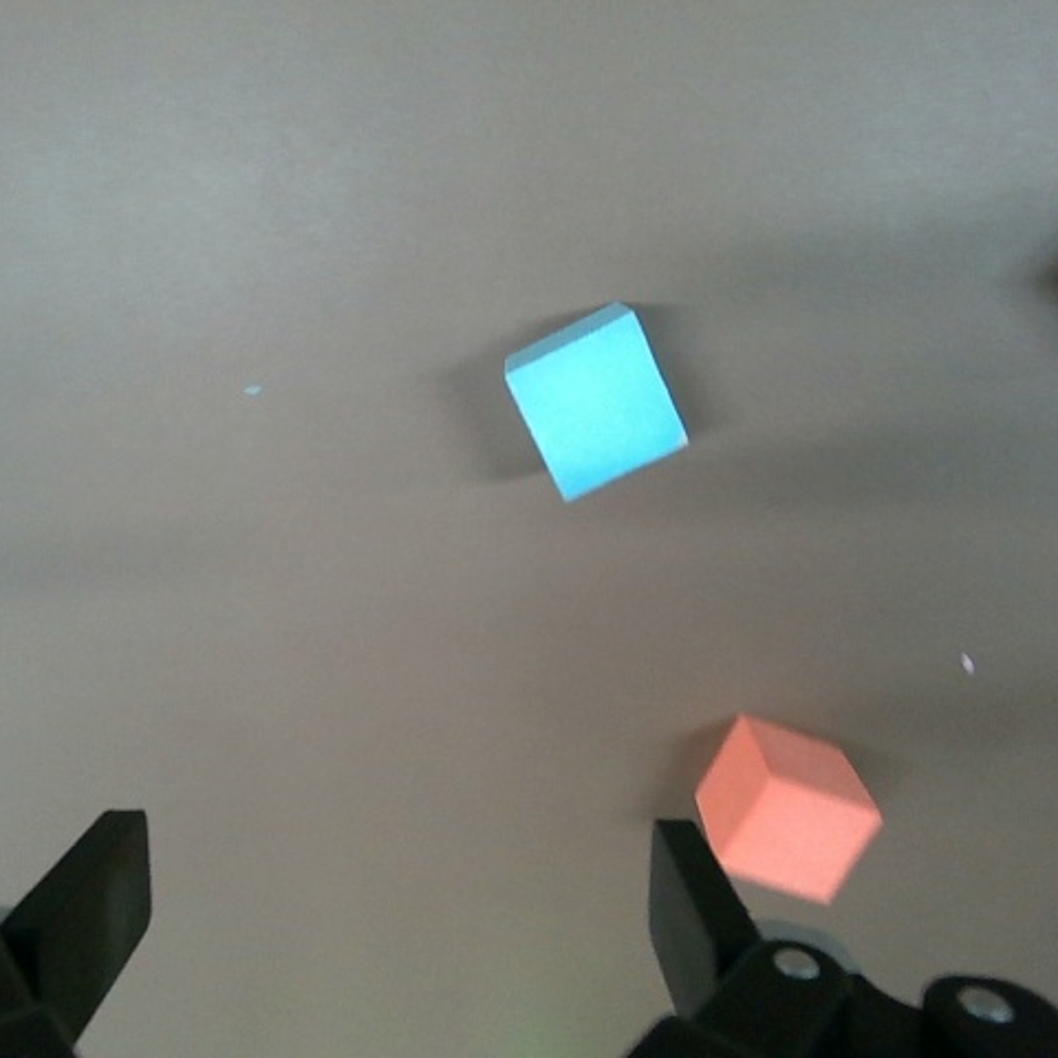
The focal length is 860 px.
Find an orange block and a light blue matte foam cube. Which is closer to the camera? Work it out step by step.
Orange block: at (787, 810), depth ≈ 42.2 cm
Light blue matte foam cube: at (587, 386), depth ≈ 35.8 cm
Compare the depths: 35.8 < 42.2
Closer to the camera: light blue matte foam cube
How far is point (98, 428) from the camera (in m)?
0.436
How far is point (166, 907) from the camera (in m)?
0.543
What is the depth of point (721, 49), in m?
0.362
